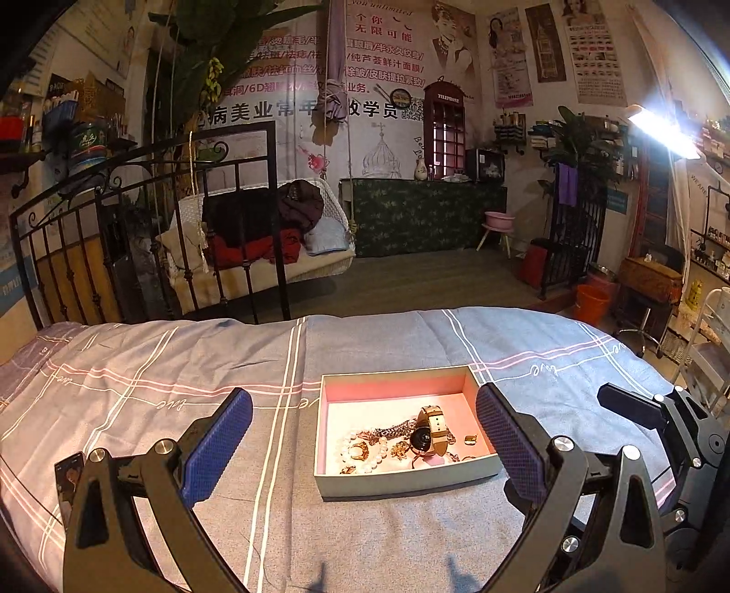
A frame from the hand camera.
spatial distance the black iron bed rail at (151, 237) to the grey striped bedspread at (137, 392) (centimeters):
66.4
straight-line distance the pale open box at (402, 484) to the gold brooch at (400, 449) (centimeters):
6.0
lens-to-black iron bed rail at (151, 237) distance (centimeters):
75.1
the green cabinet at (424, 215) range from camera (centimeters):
257.6
